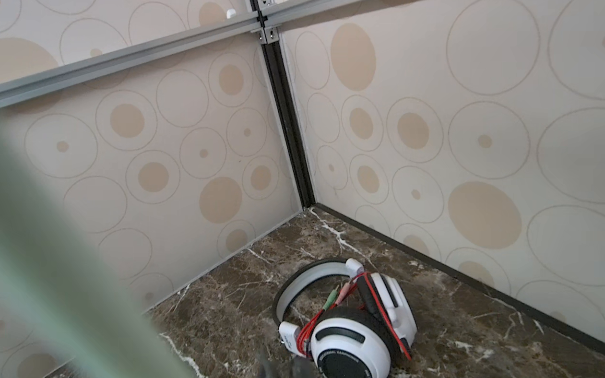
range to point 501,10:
366 millimeters.
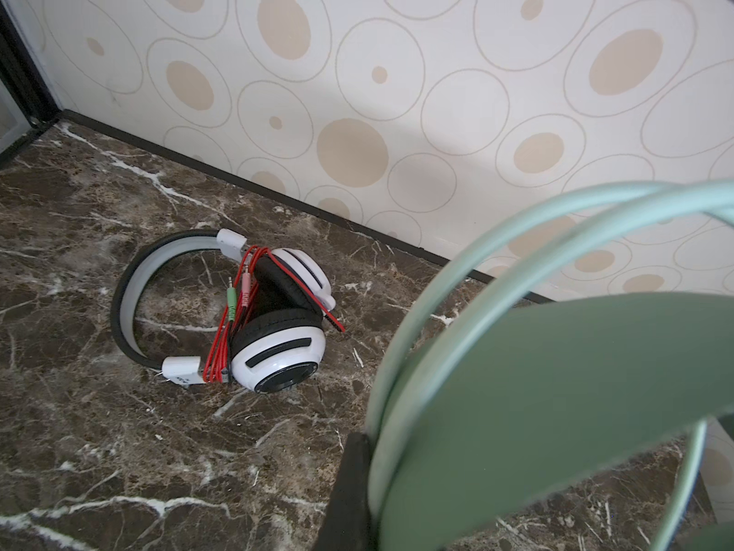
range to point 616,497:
440 millimeters.
